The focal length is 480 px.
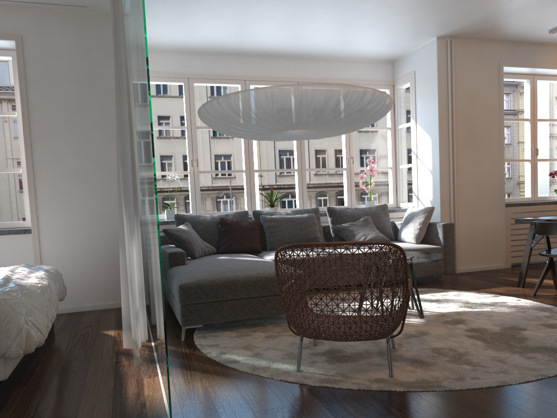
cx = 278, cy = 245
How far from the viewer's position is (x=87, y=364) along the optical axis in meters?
2.92

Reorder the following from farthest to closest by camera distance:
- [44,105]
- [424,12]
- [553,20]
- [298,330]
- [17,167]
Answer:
[17,167]
[553,20]
[424,12]
[44,105]
[298,330]

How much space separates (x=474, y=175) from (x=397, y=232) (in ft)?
3.76

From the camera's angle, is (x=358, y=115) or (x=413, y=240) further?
(x=413, y=240)

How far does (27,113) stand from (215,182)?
5575 centimetres

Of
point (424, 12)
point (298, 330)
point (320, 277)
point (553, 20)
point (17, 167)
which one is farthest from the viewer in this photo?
point (17, 167)

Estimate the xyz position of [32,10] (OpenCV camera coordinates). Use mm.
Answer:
(-2212, -2107, 4323)

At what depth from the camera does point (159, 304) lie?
2249mm

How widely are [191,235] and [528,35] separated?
4.59 m

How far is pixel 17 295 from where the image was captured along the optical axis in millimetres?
2428

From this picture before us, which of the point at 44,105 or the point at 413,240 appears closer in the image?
the point at 44,105

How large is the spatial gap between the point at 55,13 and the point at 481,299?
461 cm

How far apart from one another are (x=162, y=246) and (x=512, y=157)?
58.3 meters

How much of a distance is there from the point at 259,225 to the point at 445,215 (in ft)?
7.47

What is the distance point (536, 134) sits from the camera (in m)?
6.40

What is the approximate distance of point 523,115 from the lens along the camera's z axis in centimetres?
5516

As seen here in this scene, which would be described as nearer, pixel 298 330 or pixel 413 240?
pixel 298 330

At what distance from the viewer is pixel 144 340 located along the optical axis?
3183 mm

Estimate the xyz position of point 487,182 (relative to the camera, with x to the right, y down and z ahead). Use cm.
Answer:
(257, -78, 593)

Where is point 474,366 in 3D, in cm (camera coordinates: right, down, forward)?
(104, 64, 255)

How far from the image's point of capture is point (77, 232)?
454 centimetres

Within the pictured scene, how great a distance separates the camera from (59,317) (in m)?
4.38

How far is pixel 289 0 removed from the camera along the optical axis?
443cm
